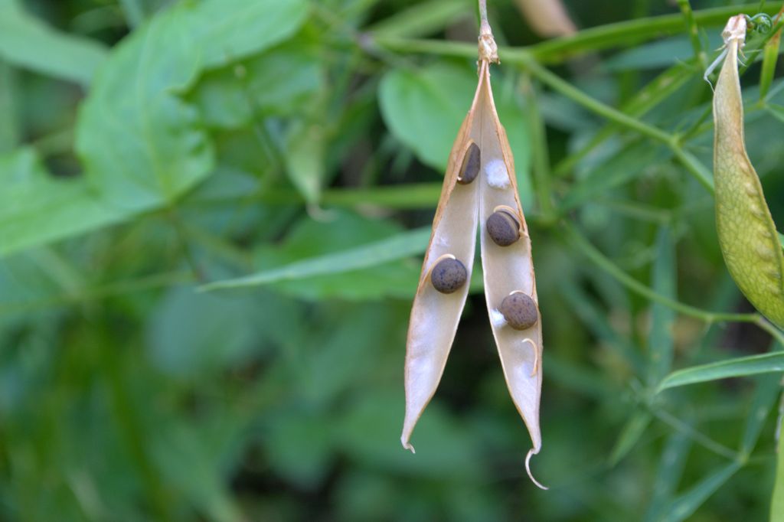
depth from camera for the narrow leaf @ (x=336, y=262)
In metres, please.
0.175 metres
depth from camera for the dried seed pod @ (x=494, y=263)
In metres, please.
0.149 metres
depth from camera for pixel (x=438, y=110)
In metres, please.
0.196 metres
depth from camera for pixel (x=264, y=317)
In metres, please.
0.258 metres
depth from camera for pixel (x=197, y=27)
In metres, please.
0.188 metres
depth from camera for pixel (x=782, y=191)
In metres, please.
0.227 metres
